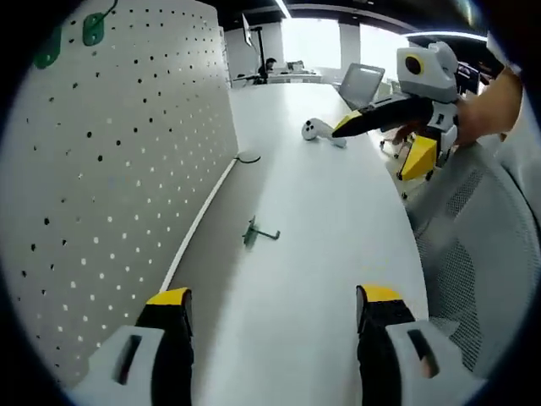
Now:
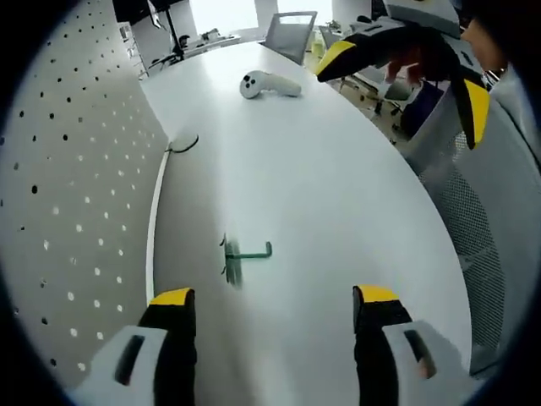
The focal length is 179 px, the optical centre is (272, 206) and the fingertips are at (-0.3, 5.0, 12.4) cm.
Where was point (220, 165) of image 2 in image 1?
[269, 180]
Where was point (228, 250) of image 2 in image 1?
[252, 226]
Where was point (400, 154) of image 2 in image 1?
[403, 207]
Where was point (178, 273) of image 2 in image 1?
[210, 239]
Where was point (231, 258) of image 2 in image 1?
[252, 231]
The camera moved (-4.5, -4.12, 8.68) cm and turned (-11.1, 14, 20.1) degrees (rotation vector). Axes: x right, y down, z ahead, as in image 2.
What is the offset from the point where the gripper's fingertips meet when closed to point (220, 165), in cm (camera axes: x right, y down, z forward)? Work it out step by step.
Same point in image 1: (269, 180)
Lens distortion: too large to triangulate
Depth ≈ 22.5 cm
Right of the camera ≈ -6.9 cm
Down from the camera ≈ -5.4 cm
Offset = (right, down, depth) - fingertips = (-6.9, -5.4, 22.5) - (-0.3, 5.0, 12.4) = (-6.6, -10.4, 10.1) cm
If I closed now, would that point be between the fingertips? no
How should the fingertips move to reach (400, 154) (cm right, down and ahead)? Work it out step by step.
Same point in image 1: (403, 207)
Lens distortion: large, but it has little effect on this depth
With the camera's turn undone = (403, 207) rotated by (11.1, -14, -20.1) degrees = (337, 140)
Shift in x = 337 - 400 = -63 px
Pixels from centre = 337 - 272 = 65 px
Depth = (focal length × move right - pixels from centre × move ahead) / shift = (179 × (-4.5) - 65 × 8.68) / (-63) = (-805.5 - 564.2) / (-63) = -1369.7 / (-63) = 21.7 cm
Right of the camera ≈ 19.7 cm
Down from the camera ≈ -8.1 cm
Offset = (right, down, depth) - fingertips = (19.7, -8.1, 21.7) - (-0.3, 5.0, 12.4) = (20.0, -13.1, 9.3) cm
If I closed now, would that point be between the fingertips? no
